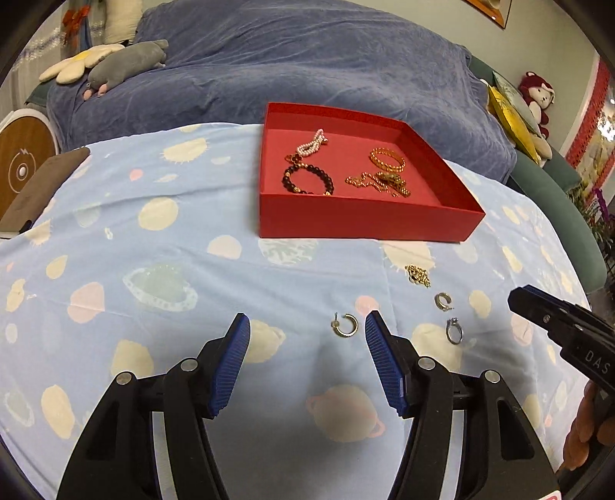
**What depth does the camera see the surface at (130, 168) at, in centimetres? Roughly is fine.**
24cm.

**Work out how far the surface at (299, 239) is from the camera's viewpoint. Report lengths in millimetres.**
212mm.

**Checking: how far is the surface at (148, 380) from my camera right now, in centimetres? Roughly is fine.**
7cm.

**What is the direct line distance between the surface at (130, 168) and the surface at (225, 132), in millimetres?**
157mm.

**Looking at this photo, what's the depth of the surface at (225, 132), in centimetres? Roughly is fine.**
32cm.

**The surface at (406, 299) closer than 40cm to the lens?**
Yes.

